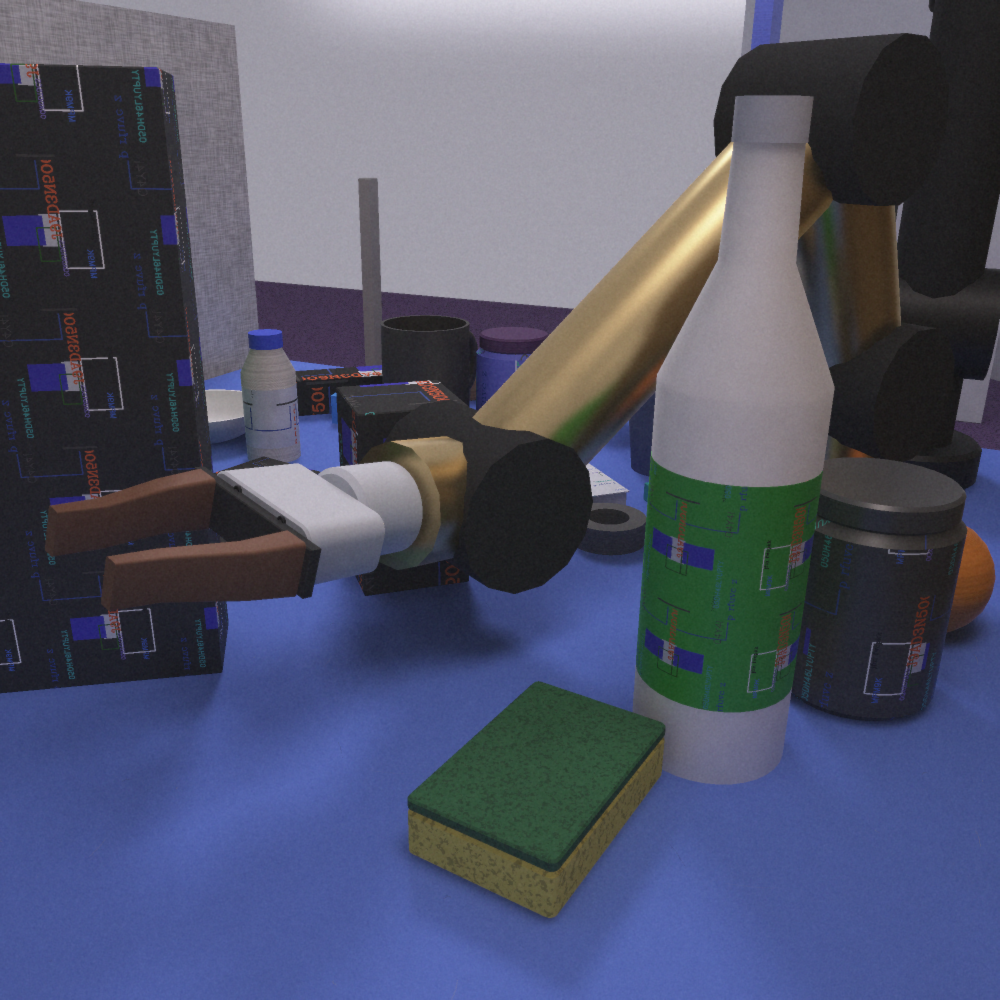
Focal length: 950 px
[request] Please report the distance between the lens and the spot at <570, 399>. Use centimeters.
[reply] 52 centimetres.
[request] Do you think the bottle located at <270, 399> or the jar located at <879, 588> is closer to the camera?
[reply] The jar.
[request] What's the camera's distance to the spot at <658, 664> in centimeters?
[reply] 45 centimetres.
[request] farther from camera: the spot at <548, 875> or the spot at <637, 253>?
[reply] The spot at <637, 253>.
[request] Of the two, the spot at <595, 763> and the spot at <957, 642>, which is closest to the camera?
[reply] The spot at <595, 763>.
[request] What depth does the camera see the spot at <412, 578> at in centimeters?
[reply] 63 centimetres.
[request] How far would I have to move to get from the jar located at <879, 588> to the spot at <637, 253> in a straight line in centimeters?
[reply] 22 centimetres.
